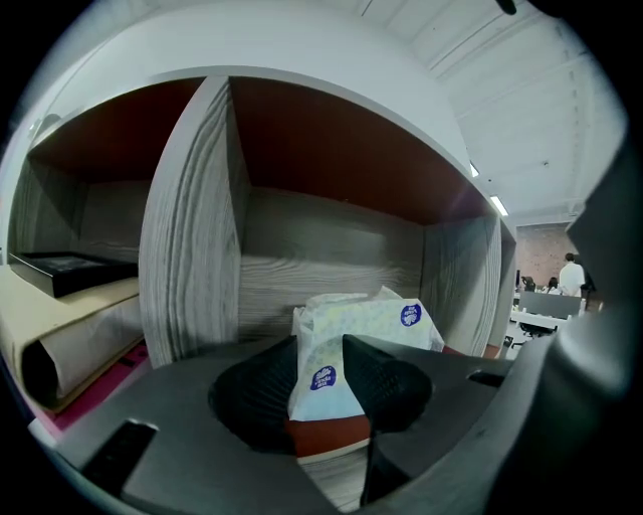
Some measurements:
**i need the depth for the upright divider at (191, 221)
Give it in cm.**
About 5.2 centimeters

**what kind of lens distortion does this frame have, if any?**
Strong fisheye, with dark corners

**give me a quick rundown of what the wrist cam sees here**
The gripper's black fingers are around a white and pale green packet with purple logos, in front of a grey wood-grain shelf unit. The left side has a black box on top of some folders or papers. Off to the right there's an office area with desks and a few people in the background.

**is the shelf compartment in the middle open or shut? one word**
Open

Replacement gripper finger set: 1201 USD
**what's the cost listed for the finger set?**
1201 USD

